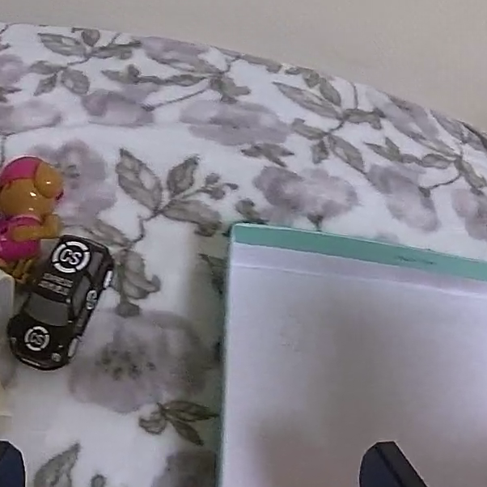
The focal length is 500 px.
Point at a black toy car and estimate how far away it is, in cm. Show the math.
Pixel: (67, 283)
Opposite edges: (28, 364), (90, 240)
Span in the image = sqrt((90 - 28)^2 + (364 - 240)^2) = 139 px
True span: about 6.8 cm
Depth = focal length * true span / span in the image = 500 * 6.8 / 139 = 24.5 cm
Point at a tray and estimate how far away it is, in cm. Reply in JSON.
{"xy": [354, 345], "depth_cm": 25.9}
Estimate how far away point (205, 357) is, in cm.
25.0
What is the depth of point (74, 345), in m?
0.24
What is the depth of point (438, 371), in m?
0.26
